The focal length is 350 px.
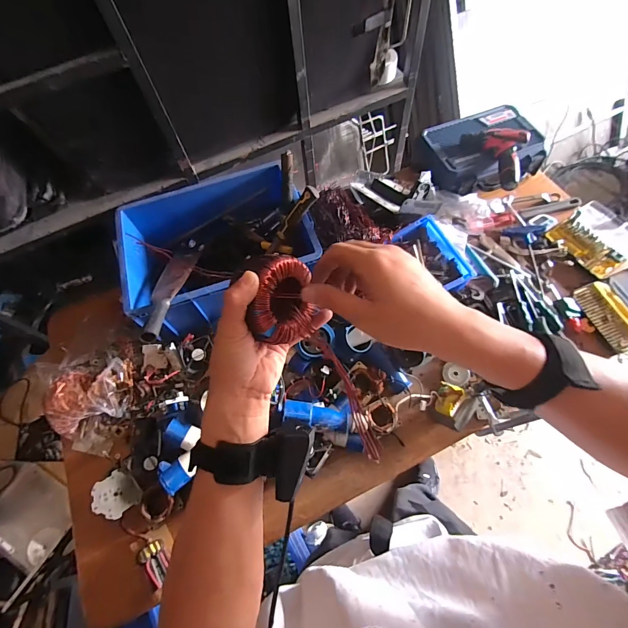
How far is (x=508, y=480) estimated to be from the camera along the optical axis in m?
1.415

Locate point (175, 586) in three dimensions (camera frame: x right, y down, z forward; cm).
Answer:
(-11.6, 22.8, 28.9)

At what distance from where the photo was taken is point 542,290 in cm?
95.1

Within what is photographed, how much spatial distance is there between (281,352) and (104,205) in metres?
0.905

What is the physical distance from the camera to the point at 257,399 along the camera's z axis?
31.8 centimetres

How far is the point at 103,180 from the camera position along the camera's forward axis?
0.943 metres

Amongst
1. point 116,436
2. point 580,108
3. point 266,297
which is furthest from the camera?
point 580,108

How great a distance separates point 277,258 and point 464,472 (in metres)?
1.442

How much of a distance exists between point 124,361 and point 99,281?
66.5 centimetres

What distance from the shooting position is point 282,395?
0.812 meters

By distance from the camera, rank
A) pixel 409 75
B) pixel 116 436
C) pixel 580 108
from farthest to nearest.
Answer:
pixel 580 108, pixel 409 75, pixel 116 436

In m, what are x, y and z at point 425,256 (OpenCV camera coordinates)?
(0.305, -0.156, 0.946)

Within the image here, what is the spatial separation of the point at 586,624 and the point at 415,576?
0.560 ft

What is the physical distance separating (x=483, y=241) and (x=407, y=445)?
62.1cm

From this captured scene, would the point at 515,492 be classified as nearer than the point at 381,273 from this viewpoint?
No

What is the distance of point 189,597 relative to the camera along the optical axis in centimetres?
28.7

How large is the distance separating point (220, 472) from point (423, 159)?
1.154 metres

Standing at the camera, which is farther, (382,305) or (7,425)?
(7,425)

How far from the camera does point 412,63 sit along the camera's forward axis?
1044 millimetres

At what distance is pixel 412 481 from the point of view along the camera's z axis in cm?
133.7

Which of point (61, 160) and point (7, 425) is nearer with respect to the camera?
point (61, 160)

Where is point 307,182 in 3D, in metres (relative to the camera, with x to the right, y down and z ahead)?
(-0.024, -0.460, 1.215)

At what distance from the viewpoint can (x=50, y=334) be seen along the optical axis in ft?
3.375
